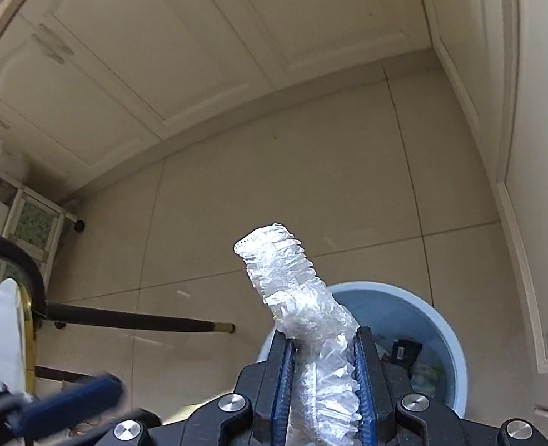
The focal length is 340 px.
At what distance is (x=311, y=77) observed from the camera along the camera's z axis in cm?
84.5

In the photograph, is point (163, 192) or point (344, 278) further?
point (163, 192)

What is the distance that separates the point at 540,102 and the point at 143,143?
1096 mm

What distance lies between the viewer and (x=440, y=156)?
2.140 feet

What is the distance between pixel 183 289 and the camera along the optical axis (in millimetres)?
849

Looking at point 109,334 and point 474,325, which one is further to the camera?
point 109,334

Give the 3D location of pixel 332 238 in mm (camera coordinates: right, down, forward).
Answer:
(121, 32, 701)

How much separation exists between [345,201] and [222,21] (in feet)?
1.665

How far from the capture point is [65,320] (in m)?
0.439

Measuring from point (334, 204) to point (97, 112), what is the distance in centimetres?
77.5

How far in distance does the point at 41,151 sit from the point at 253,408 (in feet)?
4.431

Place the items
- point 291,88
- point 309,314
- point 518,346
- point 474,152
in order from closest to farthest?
point 309,314
point 518,346
point 474,152
point 291,88

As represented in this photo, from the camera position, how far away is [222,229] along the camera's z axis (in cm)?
86.6

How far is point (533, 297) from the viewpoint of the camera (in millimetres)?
357

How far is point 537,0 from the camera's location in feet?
0.507

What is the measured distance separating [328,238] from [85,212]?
44.38 inches

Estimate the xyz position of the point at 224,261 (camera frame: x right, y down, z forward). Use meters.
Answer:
(-0.119, 0.092, 0.816)

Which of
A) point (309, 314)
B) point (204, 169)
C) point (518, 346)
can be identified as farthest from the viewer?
point (204, 169)

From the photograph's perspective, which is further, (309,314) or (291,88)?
(291,88)

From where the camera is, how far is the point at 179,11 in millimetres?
662

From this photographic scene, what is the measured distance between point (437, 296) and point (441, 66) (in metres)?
0.602

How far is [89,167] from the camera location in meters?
1.157

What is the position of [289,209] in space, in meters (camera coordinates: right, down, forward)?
(0.036, -0.031, 0.787)
